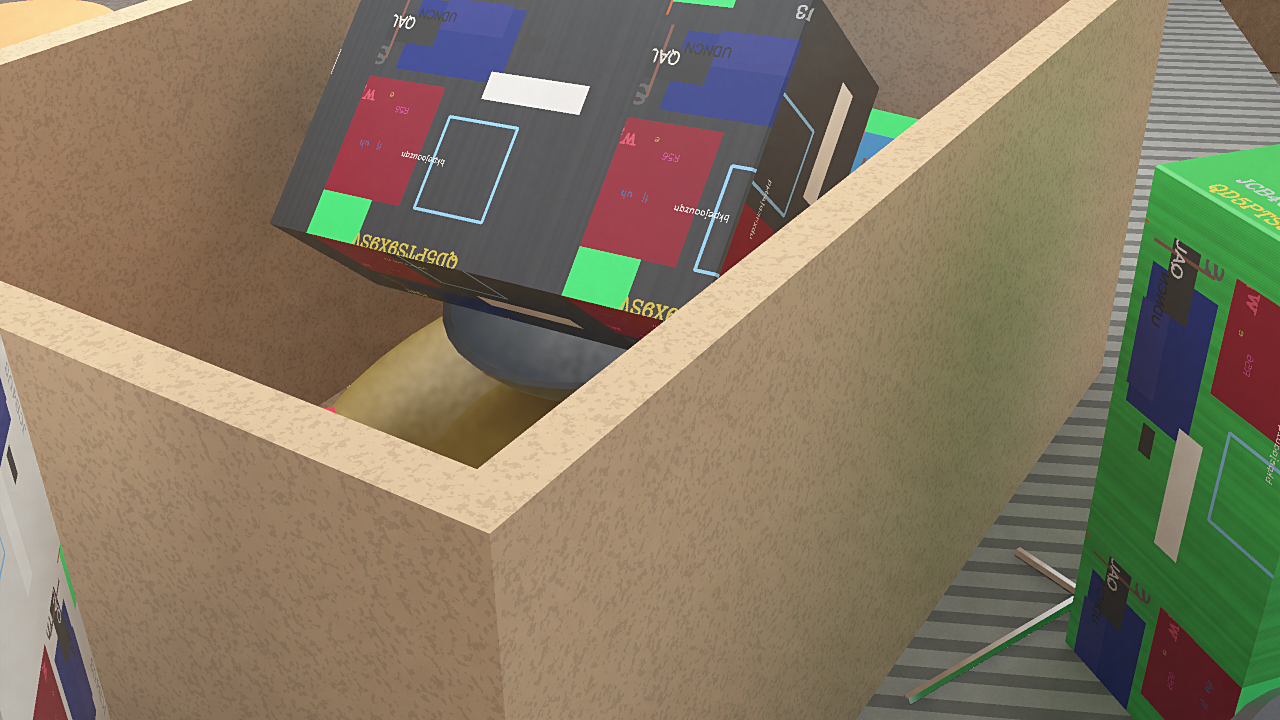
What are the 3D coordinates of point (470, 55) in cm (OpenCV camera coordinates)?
(-5.1, -9.1, 42.4)

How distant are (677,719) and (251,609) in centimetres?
9.1

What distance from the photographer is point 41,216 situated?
422 millimetres

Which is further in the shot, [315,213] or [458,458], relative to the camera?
[458,458]

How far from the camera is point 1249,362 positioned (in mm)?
335

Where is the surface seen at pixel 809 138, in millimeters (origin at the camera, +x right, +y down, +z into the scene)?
(47, -61, 391)

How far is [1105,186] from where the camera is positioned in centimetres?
49.1

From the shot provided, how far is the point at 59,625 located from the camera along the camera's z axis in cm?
23.3

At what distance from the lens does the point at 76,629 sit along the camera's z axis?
0.245m

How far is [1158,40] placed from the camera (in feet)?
1.632

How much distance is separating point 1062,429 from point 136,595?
36.2 cm

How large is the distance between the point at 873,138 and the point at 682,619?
244mm

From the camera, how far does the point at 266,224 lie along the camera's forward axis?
0.502 m

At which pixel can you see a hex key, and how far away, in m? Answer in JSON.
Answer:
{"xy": [1005, 639], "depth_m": 0.434}

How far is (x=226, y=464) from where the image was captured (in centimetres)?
24.6

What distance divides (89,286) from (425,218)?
11.6 centimetres

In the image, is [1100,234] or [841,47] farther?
[1100,234]

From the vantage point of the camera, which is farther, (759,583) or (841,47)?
(841,47)
